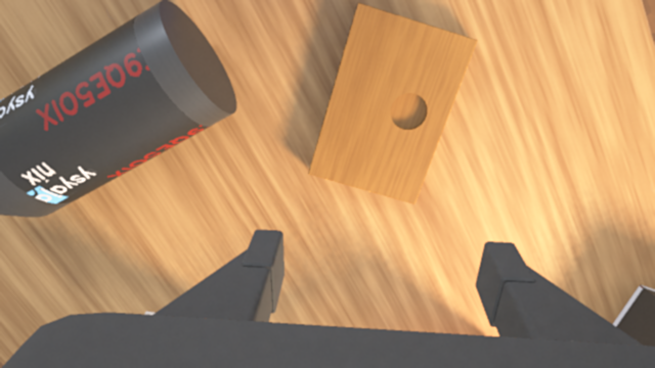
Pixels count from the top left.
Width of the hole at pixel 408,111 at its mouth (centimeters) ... 2 centimetres
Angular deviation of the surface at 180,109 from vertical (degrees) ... 55 degrees
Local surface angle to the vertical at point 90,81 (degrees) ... 67 degrees
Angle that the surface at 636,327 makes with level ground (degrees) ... 90 degrees
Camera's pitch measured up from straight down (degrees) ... 18 degrees
